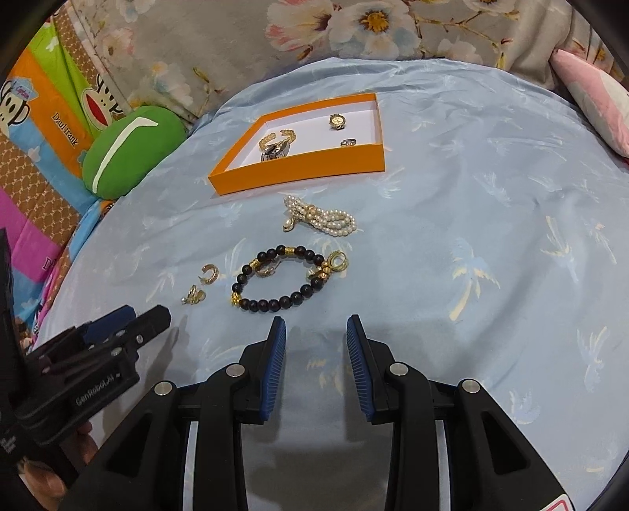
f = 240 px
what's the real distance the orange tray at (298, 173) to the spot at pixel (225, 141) About 31 cm
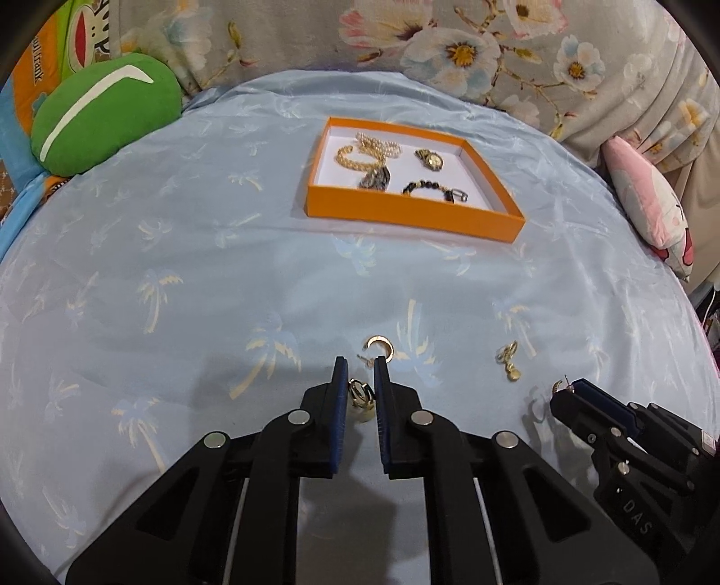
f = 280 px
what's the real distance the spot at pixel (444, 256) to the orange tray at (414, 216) About 4 cm
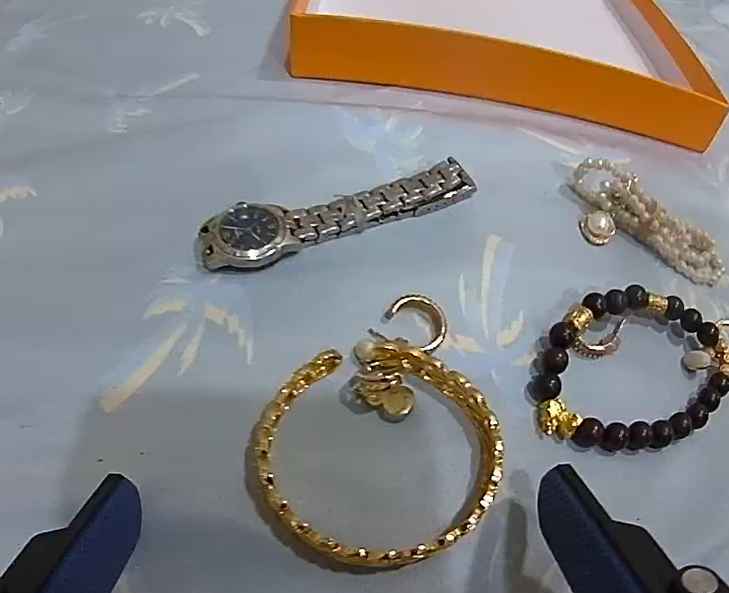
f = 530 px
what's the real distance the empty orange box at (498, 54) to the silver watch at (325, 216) About 11 cm
